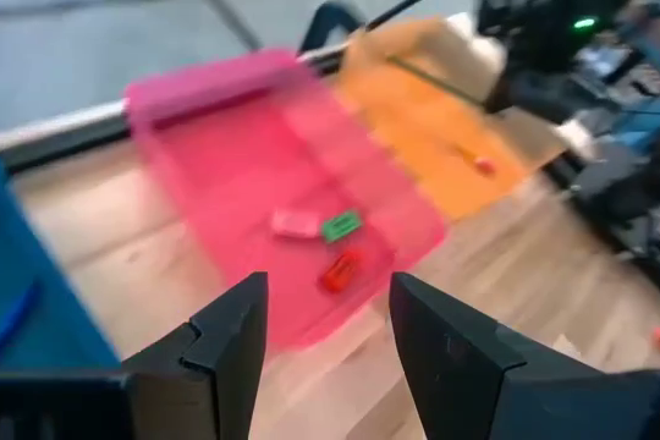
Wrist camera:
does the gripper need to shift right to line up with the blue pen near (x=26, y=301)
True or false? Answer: False.
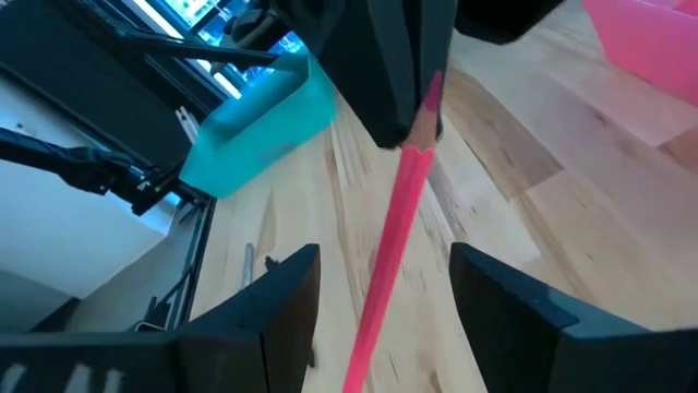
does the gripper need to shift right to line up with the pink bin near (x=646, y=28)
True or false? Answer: True.
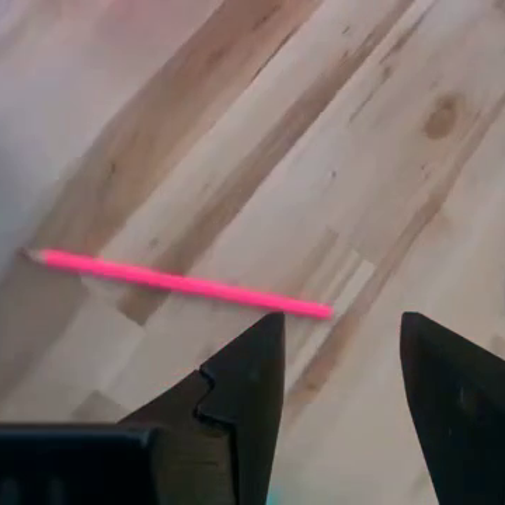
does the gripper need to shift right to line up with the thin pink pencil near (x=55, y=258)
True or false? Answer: False.
